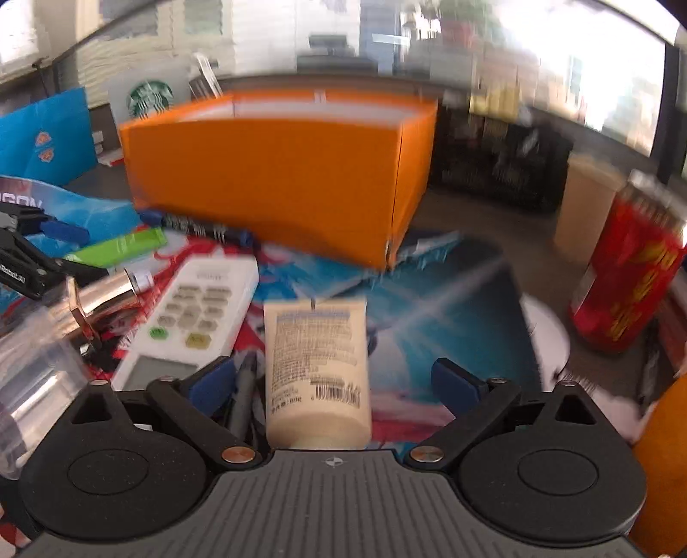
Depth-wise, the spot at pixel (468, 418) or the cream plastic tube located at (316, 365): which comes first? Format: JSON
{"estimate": "spot at pixel (468, 418)"}
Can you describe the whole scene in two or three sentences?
A black two-jawed gripper with blue inner pads reaches over a cluttered table covered with a colorful printed surface. A cream tube stands between the jaws, with a white remote-like device with buttons to its left and an open orange box behind it. A red can, a tan cup and a blue bag are also around, with bright windows in the background.
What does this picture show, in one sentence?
A gripper's view of a messy tabletop with a cream tube between its jaws, surrounded by items such as a white keypad device, an orange box and a red can.
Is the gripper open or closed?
It is open.
